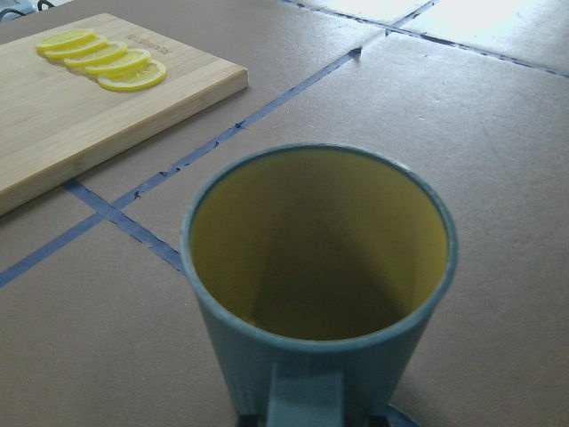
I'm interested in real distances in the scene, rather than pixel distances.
* **distance pixel 173,90 to pixel 527,392:** 12.7 in.
* **far object pixel 549,69 vs pixel 527,392:** Pixel 549,69.
* **lens-to-pixel 98,404 distance:** 7.1 in.
* **sensor-to-pixel 63,178 distance:** 11.3 in.
* **direct distance pixel 63,178–pixel 234,405:** 8.0 in.
* **pixel 188,297 distance to camera:** 8.7 in.
* **camera depth of pixel 234,405:** 6.9 in.
* **pixel 173,90 distance to camera:** 13.9 in.
